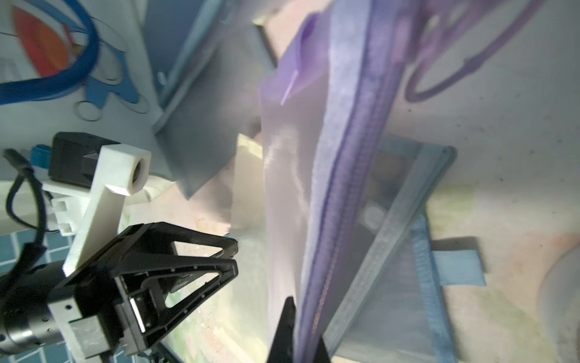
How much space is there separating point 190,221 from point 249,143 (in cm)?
17.4

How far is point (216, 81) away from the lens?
0.226 meters

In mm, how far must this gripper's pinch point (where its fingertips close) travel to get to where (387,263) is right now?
88

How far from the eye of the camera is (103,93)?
0.267m

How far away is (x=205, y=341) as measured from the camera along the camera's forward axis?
1.121 ft

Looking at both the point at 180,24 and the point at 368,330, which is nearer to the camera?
the point at 368,330

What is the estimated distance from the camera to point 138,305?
0.136m

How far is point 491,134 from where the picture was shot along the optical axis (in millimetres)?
110

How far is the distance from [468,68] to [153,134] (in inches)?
14.27

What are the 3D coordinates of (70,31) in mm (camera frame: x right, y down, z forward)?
(-267, -174, 246)

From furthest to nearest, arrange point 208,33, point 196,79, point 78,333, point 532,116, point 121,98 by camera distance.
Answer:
point 121,98
point 196,79
point 208,33
point 78,333
point 532,116

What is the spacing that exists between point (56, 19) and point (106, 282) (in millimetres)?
308

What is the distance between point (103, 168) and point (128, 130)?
0.575 ft

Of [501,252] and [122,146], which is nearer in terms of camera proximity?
[501,252]

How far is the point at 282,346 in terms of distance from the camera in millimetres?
66

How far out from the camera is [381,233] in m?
0.150

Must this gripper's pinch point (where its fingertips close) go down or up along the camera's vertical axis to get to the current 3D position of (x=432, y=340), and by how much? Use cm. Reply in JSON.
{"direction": "down", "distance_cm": 4.8}

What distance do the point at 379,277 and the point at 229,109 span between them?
0.678 feet

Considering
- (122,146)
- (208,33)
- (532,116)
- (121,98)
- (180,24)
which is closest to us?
(532,116)

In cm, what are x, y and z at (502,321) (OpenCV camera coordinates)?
(12.2, 7.2, 11.8)

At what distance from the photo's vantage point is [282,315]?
81 mm

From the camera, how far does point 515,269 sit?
11.2cm

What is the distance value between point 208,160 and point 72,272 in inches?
6.07

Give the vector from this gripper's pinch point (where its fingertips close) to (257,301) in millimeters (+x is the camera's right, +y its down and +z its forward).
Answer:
(-42, 76, 149)

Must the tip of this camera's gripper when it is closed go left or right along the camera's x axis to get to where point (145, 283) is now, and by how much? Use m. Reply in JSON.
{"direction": "left", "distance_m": 0.104}

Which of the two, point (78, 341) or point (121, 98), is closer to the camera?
point (78, 341)

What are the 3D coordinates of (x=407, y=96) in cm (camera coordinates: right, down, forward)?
(7.3, -5.4, 12.9)
